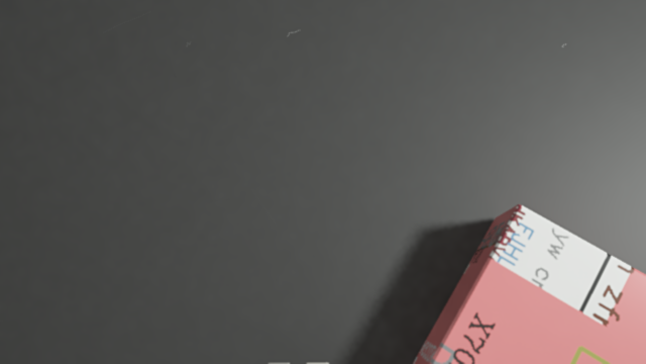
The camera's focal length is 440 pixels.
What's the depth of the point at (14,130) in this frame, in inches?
The point at (14,130) sits about 7.7 in away.
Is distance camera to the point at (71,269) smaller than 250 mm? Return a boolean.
True
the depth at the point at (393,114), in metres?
Looks like 0.183 m.
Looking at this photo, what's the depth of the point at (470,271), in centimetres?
It's roughly 15.4 cm from the lens.
